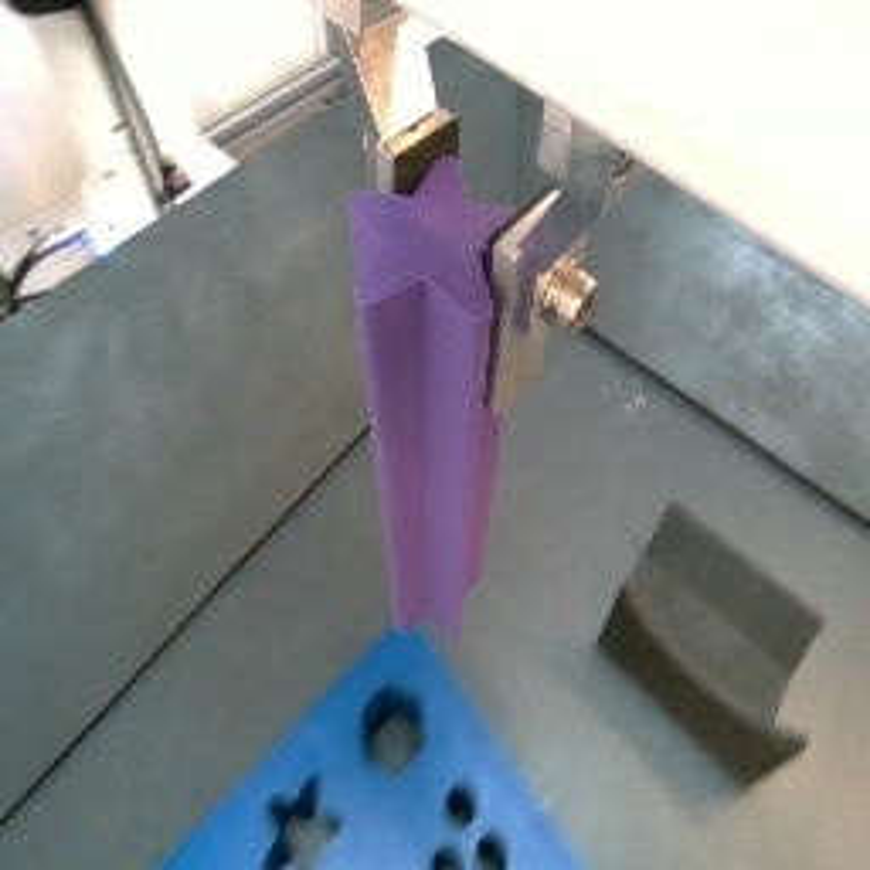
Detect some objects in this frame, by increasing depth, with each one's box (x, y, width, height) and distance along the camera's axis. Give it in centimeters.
- blue board with holes: [167, 632, 414, 238], 36.9 cm
- dark gray curved block: [598, 503, 224, 279], 40.5 cm

